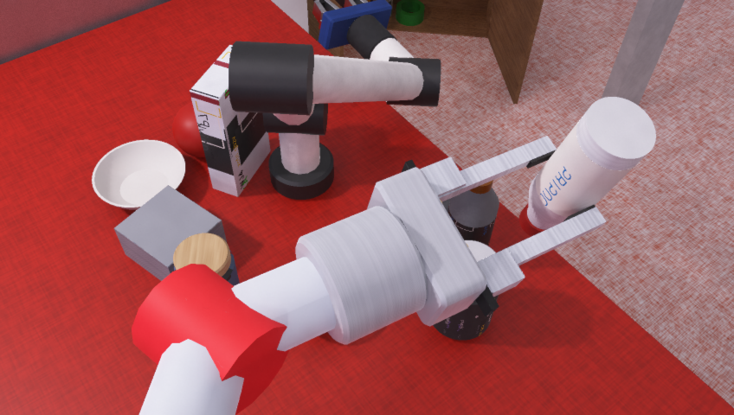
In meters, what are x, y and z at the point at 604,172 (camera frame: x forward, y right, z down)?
(0.440, 0.153, -0.023)

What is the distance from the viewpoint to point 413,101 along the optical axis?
94.7cm

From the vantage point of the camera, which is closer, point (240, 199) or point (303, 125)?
point (303, 125)

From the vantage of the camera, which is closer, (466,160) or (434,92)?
(434,92)

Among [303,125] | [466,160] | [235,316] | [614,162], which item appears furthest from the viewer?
[466,160]

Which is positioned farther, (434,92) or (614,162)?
(434,92)

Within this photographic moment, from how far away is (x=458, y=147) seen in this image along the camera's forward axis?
7.288ft

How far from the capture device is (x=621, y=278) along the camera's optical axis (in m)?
1.91

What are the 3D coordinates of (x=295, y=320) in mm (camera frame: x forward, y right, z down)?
(401, -42, 66)

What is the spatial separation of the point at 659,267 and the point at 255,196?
1.43m

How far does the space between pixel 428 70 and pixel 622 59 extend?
1360 millimetres

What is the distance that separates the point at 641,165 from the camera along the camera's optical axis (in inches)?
86.05

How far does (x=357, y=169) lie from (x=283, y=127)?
16.1cm

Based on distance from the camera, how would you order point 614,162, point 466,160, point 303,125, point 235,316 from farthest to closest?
point 466,160
point 303,125
point 614,162
point 235,316

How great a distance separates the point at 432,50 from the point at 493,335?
6.228 ft

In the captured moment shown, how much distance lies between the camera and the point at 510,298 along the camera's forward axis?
2.686 feet

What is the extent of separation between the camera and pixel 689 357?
176.0cm

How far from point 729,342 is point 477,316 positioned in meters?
1.36

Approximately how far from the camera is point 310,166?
2.910 feet

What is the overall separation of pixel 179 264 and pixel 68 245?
0.749 ft

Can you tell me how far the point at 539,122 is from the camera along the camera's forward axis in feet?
7.56

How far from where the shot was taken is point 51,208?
0.89 metres

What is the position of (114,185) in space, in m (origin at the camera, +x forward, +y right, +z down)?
(0.909, -0.337, -0.029)
